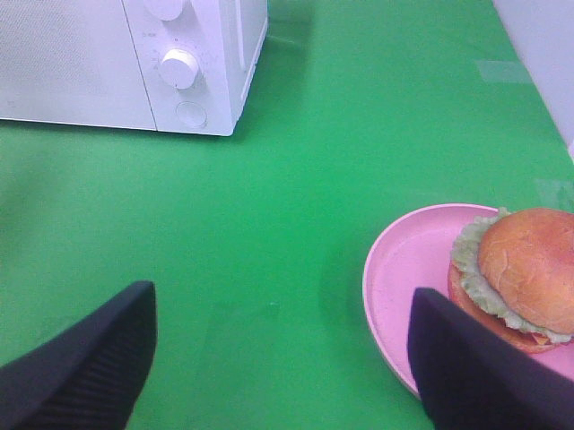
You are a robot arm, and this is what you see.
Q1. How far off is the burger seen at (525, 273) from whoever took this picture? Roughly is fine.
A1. about 33 centimeters

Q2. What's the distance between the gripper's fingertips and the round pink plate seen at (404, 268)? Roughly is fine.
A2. about 32 centimeters

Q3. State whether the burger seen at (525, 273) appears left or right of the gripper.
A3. right

